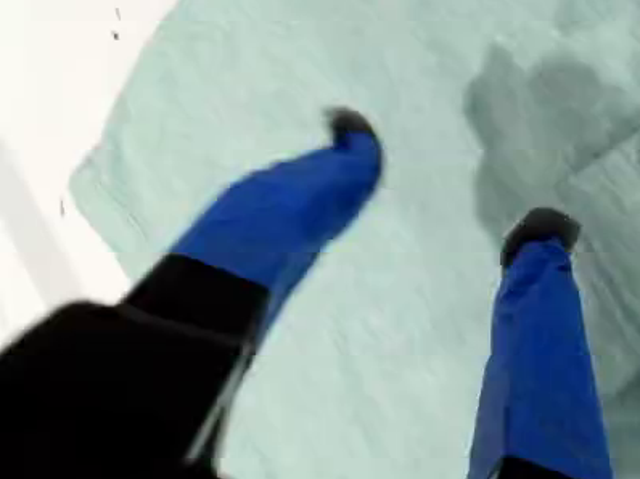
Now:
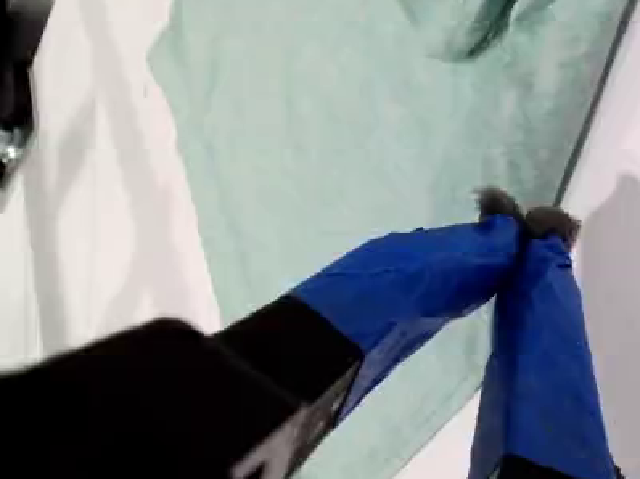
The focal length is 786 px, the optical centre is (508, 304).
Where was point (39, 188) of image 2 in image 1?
out of view
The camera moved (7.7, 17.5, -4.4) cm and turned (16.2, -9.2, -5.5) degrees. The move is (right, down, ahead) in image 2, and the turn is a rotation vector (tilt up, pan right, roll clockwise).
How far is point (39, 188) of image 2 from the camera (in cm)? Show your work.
Same point in image 1: out of view, so can't triangulate
Estimated depth ≈ 55.5 cm
